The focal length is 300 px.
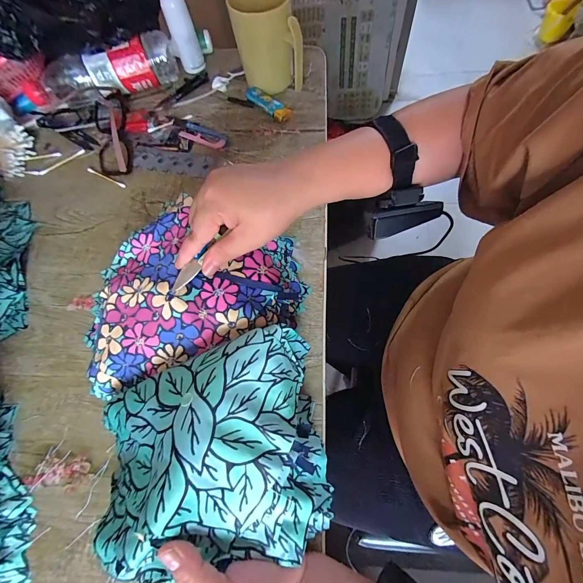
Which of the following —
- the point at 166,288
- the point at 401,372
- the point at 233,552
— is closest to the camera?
the point at 233,552

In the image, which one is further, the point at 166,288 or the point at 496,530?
the point at 166,288

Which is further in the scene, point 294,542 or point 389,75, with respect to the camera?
point 389,75

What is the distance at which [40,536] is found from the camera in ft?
0.912

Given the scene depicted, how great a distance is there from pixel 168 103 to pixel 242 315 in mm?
417

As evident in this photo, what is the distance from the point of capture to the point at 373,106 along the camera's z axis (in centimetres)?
139.5

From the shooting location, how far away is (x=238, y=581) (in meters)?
0.202

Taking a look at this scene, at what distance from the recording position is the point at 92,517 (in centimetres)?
28.1

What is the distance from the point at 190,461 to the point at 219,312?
118mm

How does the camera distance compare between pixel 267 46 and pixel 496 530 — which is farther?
pixel 267 46

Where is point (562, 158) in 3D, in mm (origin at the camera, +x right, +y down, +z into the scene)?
(160, -78, 174)

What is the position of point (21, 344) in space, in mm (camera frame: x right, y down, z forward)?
(-311, 62, 356)

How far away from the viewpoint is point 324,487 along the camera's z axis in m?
0.258

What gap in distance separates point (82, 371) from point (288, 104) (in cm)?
46.4

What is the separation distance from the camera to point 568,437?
0.151m

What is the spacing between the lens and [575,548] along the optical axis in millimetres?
138

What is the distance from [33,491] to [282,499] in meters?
0.255

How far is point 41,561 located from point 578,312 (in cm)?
45.9

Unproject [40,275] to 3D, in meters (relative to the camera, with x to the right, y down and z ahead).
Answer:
(-0.313, -0.019, 0.387)

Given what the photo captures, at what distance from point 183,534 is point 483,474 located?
0.204 m

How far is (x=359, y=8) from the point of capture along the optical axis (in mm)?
1103

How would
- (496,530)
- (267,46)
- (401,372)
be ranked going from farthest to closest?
1. (267,46)
2. (401,372)
3. (496,530)

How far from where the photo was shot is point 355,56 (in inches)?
48.30
